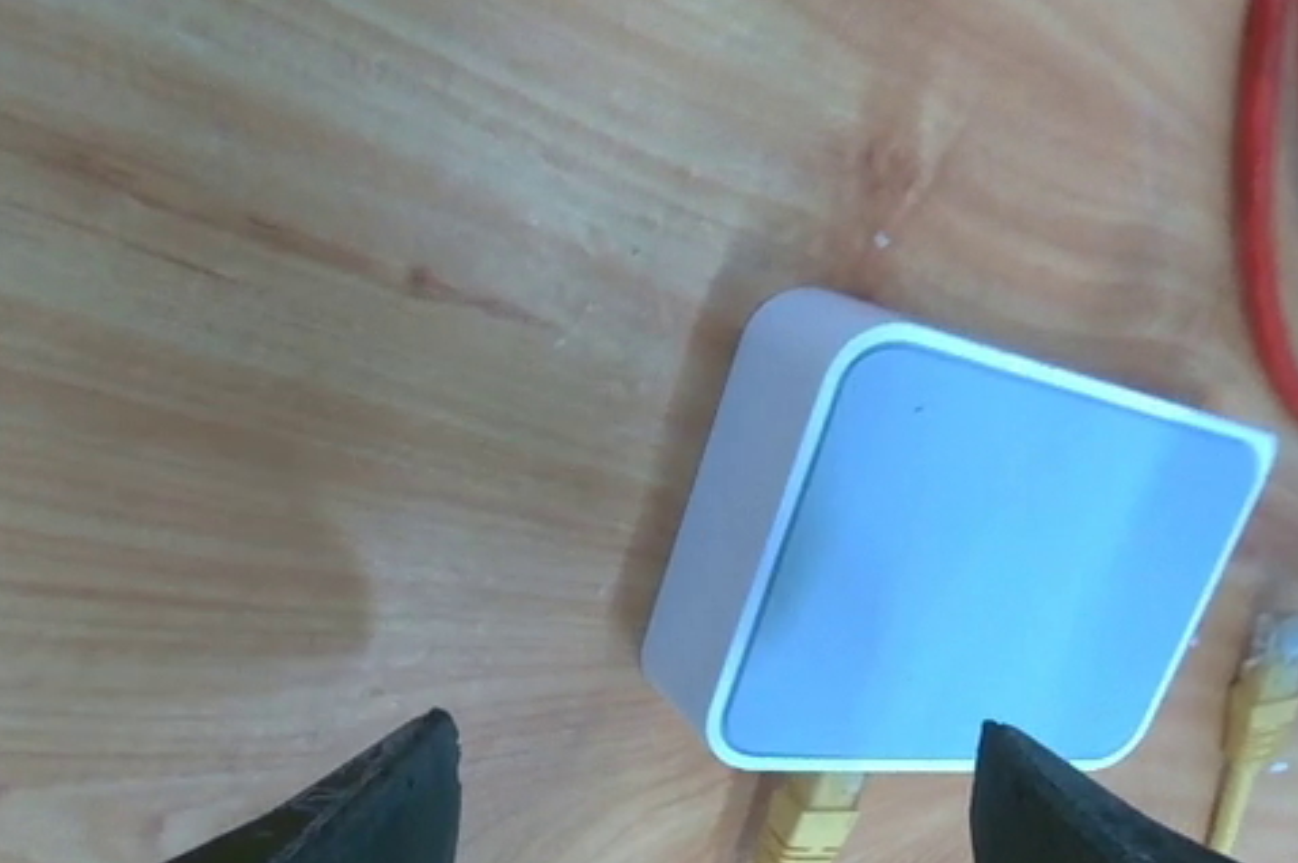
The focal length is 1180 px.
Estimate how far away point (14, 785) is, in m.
0.147
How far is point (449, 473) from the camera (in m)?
0.158
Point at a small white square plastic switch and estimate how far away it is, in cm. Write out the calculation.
Position in the image: (962, 554)
Endpoints: (886, 770), (1019, 357)
Size in pixels = √((1019 - 886)² + (770 - 357)²) = 434 px
True size ≈ 6.9 cm
Distance = focal length × true size / size in pixels = 1180 × 6.9 / 434 = 18.8 cm
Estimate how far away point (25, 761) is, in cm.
14.6
